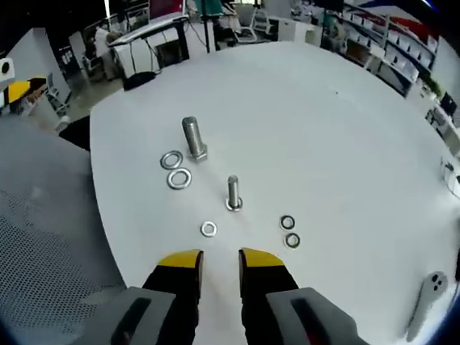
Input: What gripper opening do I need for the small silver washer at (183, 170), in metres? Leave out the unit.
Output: 0.036
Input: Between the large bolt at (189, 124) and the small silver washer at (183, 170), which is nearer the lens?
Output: large bolt
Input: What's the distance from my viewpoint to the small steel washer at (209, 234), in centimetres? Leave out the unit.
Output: 18.7
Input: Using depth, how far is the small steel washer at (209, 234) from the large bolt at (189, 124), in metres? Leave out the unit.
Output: 0.131
